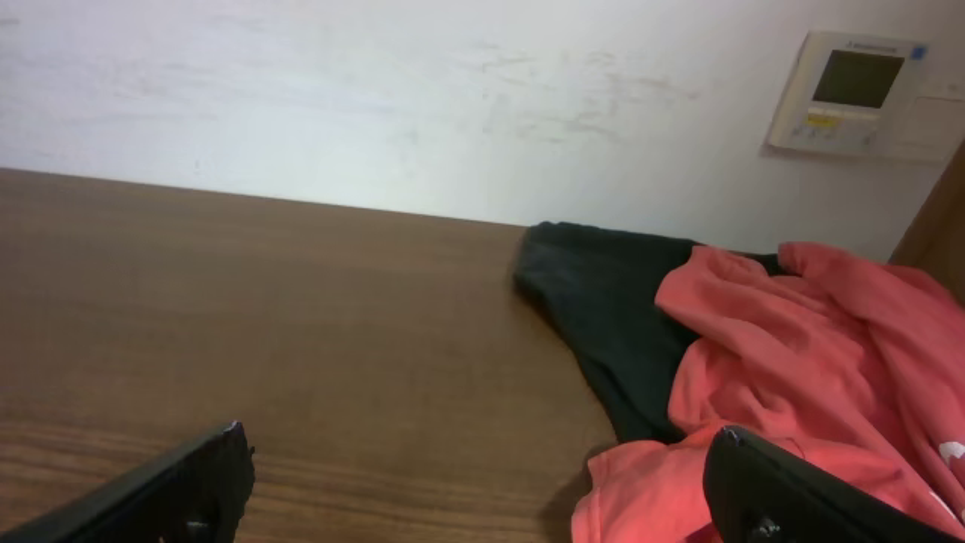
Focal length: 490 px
[request] Which direction and how far sideways to align the fingertips with the black garment seen at x=591, y=270?
A) right 118 millimetres B) left 118 millimetres
[reply] A) right 118 millimetres
[request] quick check: the red cloth seen at x=822, y=364 left or right of the tool tip
A) right B) left
[reply] A) right
[request] Is the red cloth seen at x=822, y=364 still farther away than 100 millimetres along the line the tool tip is pointing?
A) Yes B) No
[reply] A) Yes
[request] Along the gripper's axis, how far is the black garment seen at x=591, y=270 ahead of the jaws?
A) 403 millimetres B) 580 millimetres C) 833 millimetres D) 1198 millimetres
[reply] A) 403 millimetres
